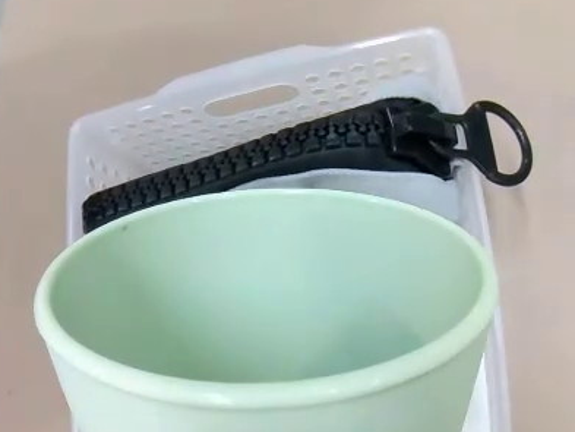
Looking through the camera, point (205,35) is about 38.4 centimetres away.
Measured from the camera, the farther of point (463,341) and point (63,150) is point (63,150).
The image puts point (151,421) at a depth of 6.3 centimetres.
Along the camera's viewing axis, point (151,24) is 40.5 centimetres out.
The camera sees point (313,419) at a depth of 6.0 centimetres.
